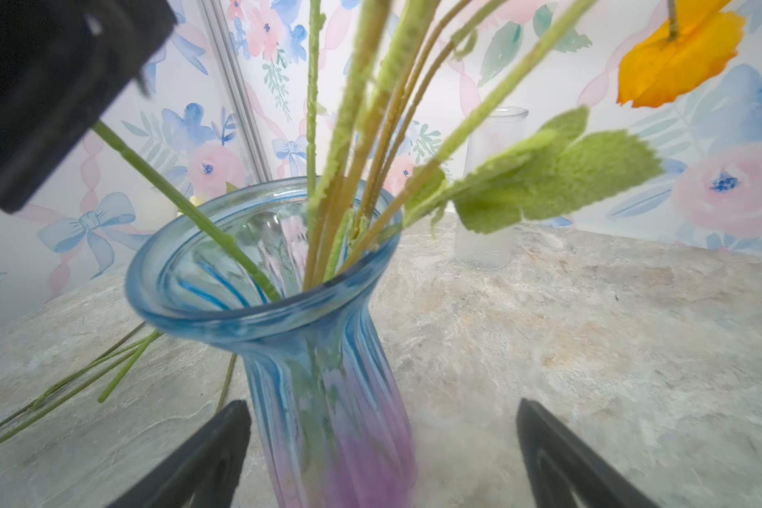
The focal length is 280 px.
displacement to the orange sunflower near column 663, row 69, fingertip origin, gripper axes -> right 0.168 m, up 0.103 m and forward 0.133 m
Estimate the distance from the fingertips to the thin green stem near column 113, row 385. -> roughly 0.344 m
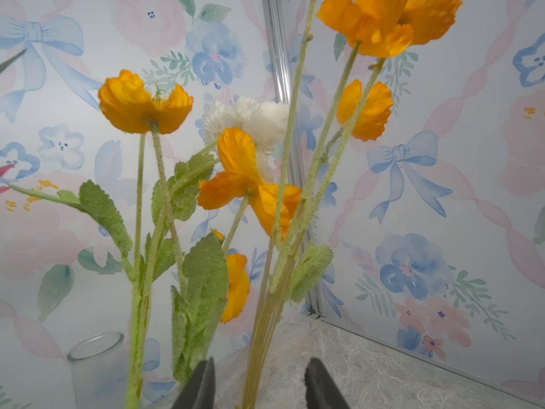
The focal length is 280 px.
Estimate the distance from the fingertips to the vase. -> roughly 0.345 m
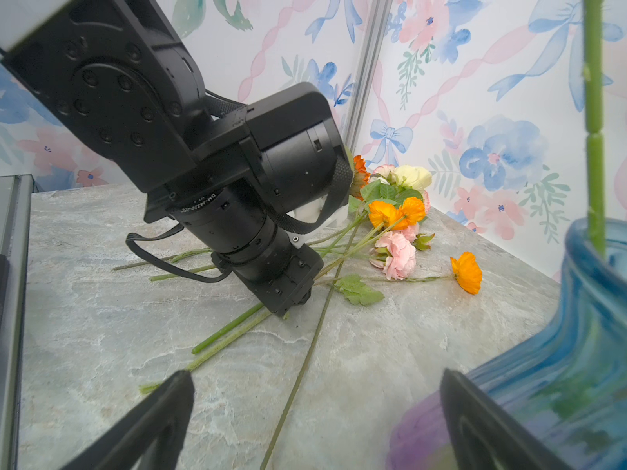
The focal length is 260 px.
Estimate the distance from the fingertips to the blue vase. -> roughly 0.104 m
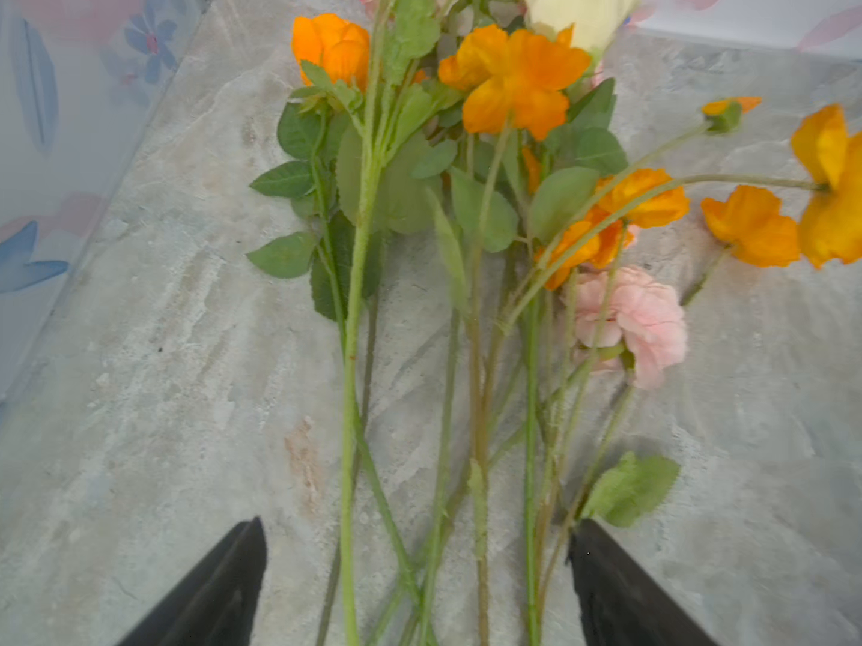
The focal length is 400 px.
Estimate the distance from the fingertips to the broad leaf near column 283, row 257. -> roughly 0.240 m
